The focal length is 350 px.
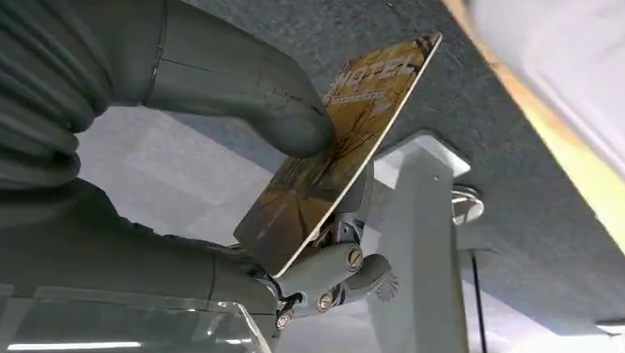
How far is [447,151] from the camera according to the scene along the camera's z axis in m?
1.243

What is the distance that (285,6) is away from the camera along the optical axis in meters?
0.918

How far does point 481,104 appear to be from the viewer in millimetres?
1087

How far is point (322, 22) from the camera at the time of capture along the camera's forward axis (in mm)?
942

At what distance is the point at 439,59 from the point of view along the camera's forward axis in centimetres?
97.7

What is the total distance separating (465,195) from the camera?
1.467m

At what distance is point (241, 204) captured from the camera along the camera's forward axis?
74.63 inches

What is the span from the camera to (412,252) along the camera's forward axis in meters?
1.036
